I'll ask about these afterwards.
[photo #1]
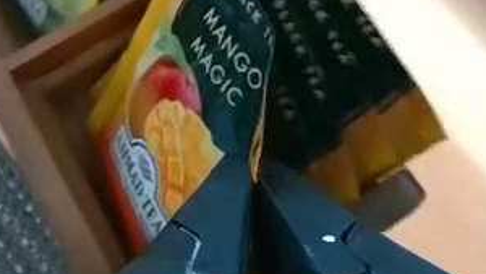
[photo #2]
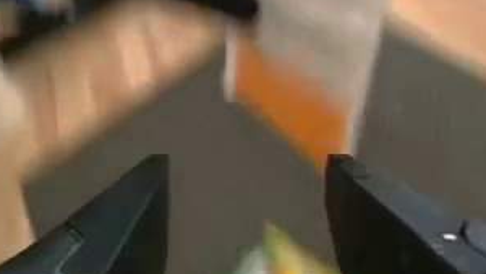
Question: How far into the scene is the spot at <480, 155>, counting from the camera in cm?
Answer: around 35.9 cm

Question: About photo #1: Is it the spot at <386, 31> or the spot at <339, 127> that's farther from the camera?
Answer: the spot at <386, 31>

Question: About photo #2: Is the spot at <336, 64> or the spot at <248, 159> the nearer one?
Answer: the spot at <336, 64>

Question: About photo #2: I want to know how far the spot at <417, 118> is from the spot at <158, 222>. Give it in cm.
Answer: around 33.7 cm

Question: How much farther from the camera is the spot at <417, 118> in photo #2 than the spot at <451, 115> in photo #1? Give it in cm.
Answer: 21.6 cm

